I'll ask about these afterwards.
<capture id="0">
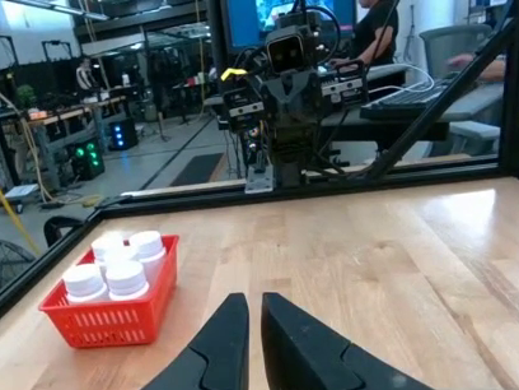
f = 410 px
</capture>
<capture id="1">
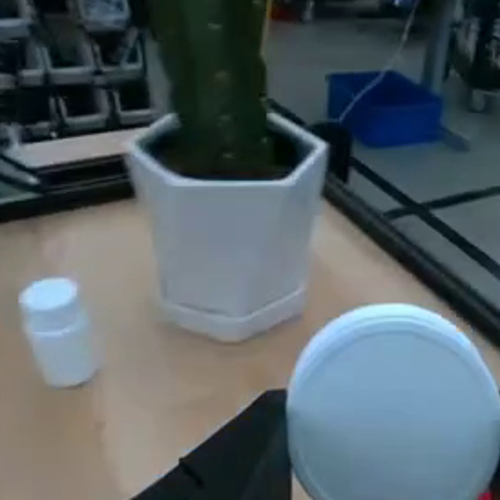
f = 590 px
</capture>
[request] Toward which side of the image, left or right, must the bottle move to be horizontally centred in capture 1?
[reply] right
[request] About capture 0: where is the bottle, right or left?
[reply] left
